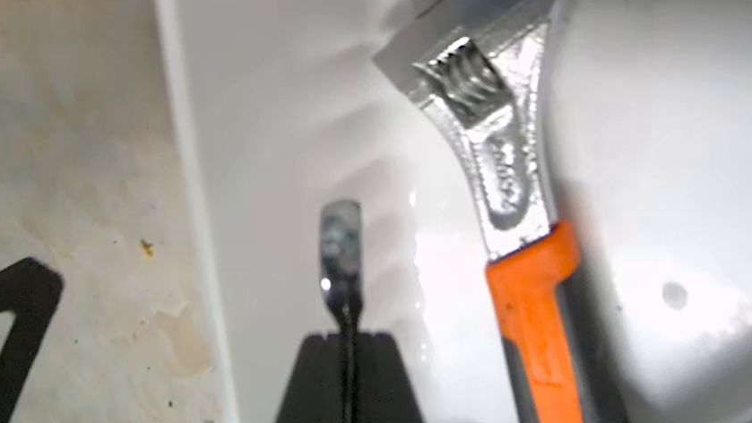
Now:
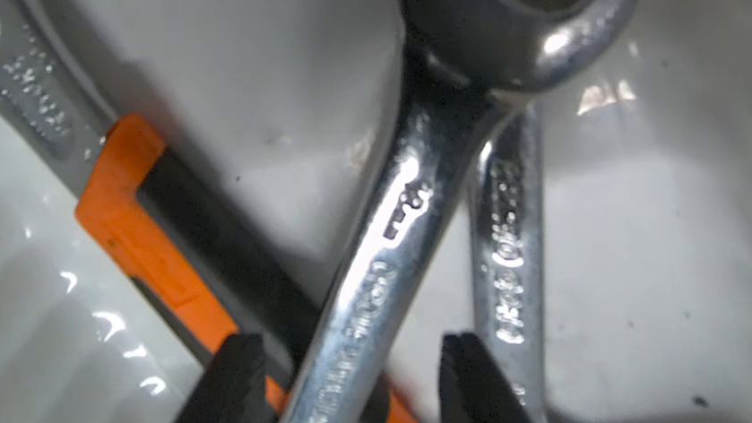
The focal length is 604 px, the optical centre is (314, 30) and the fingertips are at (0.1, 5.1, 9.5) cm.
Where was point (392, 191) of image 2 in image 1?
out of view
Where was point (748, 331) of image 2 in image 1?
out of view
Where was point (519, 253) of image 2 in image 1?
out of view
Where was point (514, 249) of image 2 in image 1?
out of view
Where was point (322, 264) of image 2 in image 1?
[661, 413]
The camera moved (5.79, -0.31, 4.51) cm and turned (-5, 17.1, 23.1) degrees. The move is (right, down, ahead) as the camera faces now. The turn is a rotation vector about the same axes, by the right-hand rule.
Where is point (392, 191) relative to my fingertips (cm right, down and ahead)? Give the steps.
In image 1: out of view, so can't triangulate
Estimated depth ~ 9.5 cm
Right of the camera = (x - centre x) * depth / focal length = (392 - 314) * 9.5 / 604 = 1.2 cm
Down from the camera = (y - centre y) * depth / focal length = (191 - 30) * 9.5 / 604 = 2.5 cm
From the fingertips = (right, down, depth) - fingertips = (1.2, 2.5, 9.5) - (0.1, 5.1, 9.5) = (1.1, -2.6, 0.0) cm
If I closed now, would that point be between the fingertips? no
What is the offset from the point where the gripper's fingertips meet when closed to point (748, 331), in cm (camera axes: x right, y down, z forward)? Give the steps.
In image 1: out of view, so can't triangulate
Estimated depth ~ 10.2 cm
Right of the camera ~ 7.3 cm
Down from the camera ~ 4.8 cm
From the fingertips = (right, down, depth) - fingertips = (7.3, 4.8, 10.2) - (0.1, 5.1, 9.5) = (7.2, -0.3, 0.7) cm
If I closed now, would that point be between the fingertips? no
